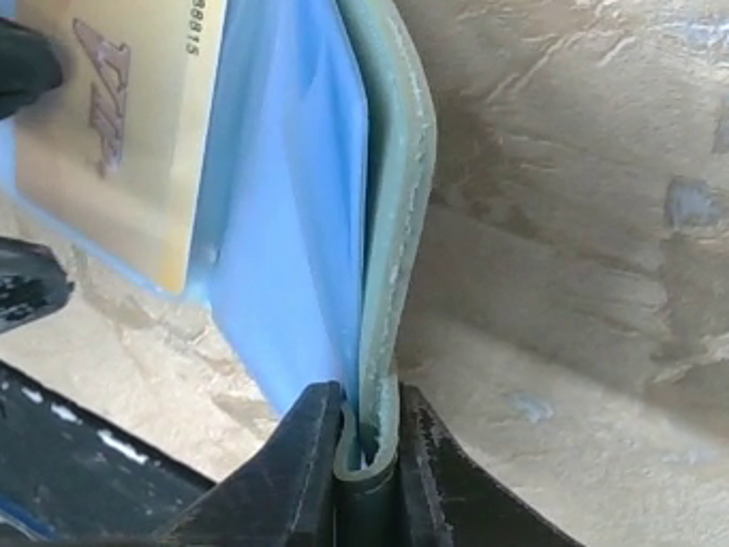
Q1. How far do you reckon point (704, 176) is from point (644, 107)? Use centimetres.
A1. 1.4 cm

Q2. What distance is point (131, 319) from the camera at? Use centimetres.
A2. 22.3 cm

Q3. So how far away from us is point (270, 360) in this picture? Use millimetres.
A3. 174 mm

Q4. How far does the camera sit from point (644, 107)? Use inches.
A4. 5.2 in

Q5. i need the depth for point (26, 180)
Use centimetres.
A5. 20.0 cm

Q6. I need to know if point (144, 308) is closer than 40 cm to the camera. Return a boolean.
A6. True

